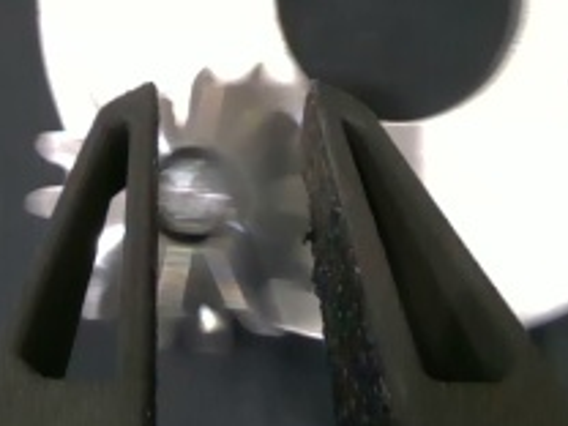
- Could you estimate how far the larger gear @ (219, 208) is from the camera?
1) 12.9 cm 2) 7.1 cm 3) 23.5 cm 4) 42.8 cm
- 1)
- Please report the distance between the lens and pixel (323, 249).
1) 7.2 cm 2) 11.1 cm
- 2)
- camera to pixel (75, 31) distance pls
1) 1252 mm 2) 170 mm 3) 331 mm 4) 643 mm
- 2)
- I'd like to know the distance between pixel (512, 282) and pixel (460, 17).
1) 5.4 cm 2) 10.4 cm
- 1)
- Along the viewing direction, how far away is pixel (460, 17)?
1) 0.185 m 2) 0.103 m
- 1)
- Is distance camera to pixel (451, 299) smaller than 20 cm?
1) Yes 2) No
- 1)
